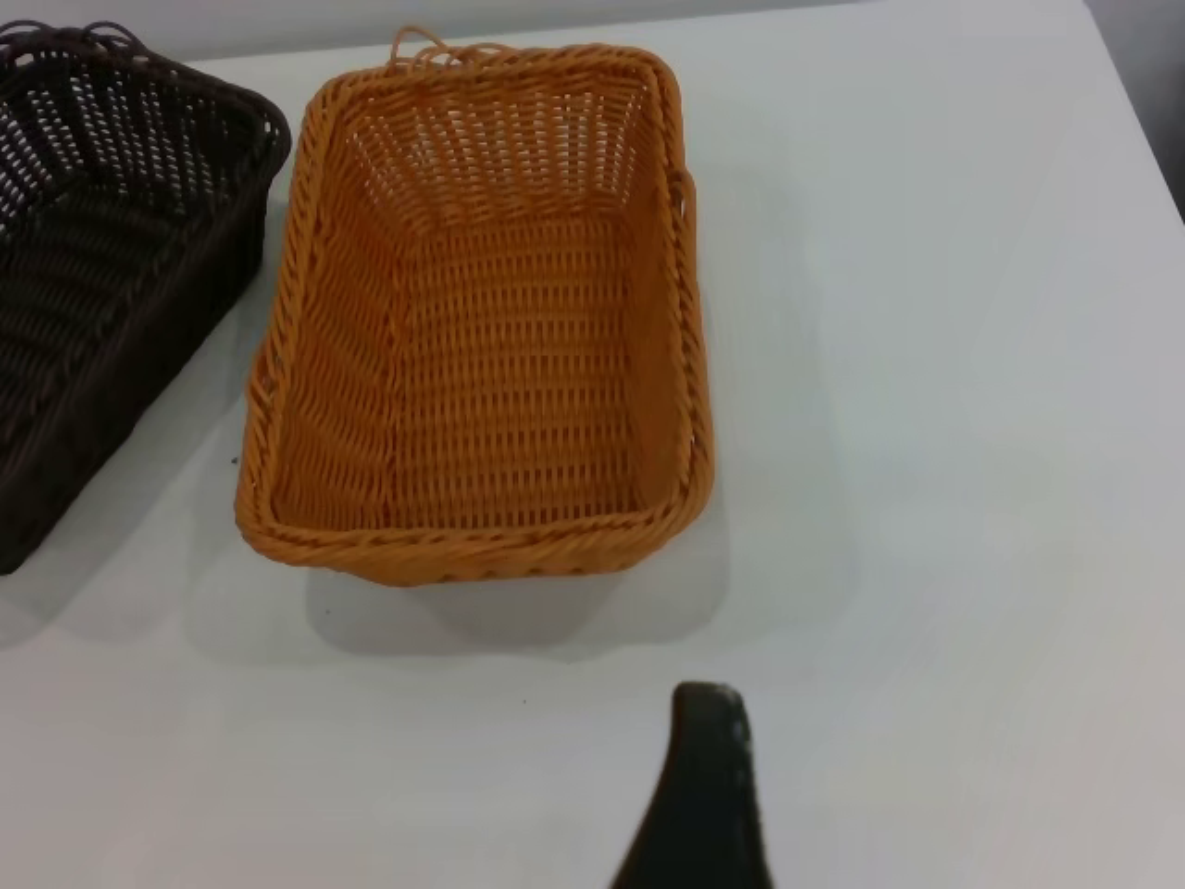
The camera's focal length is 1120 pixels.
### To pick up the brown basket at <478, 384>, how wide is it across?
About 20.1 cm, judging by the image.

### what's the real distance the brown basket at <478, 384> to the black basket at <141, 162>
About 27.2 cm apart.

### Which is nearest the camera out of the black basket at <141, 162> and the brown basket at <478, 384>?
The nearer one is the brown basket.

